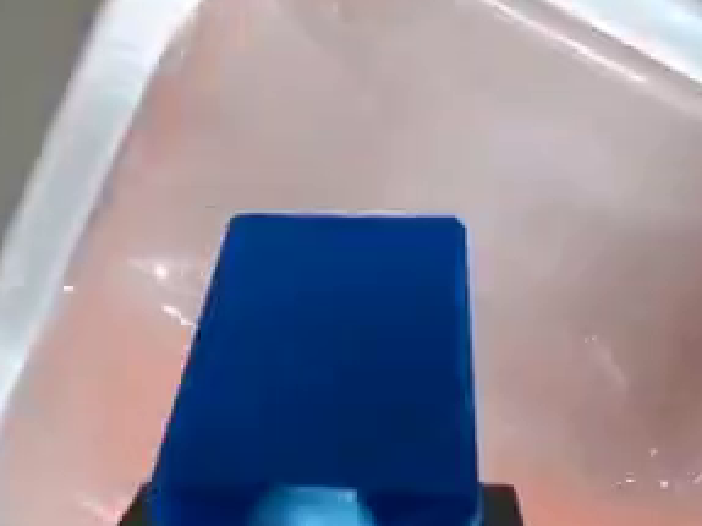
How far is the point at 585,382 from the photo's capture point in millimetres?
392

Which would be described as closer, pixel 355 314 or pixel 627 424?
pixel 355 314

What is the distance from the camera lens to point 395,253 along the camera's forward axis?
0.17 metres

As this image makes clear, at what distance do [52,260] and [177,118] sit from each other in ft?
0.42

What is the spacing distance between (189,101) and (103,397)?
0.11m

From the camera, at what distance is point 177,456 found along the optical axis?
0.440ft

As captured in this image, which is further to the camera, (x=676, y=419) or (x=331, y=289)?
(x=676, y=419)

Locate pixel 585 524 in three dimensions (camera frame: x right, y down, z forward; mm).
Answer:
(102, 113, 411)

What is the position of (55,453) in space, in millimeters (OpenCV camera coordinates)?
(-89, 58, 292)

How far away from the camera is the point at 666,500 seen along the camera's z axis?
1.344 feet

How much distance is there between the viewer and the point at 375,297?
15.9 centimetres

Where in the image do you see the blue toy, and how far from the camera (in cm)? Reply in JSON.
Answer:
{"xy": [328, 382], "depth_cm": 14.3}

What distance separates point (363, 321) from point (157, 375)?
8.94 inches

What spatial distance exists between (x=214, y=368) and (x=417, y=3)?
0.20 m

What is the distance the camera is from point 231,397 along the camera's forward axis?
0.465 feet

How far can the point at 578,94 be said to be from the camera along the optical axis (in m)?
0.33

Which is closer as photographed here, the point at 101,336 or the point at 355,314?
the point at 355,314

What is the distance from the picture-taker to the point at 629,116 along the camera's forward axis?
338 millimetres
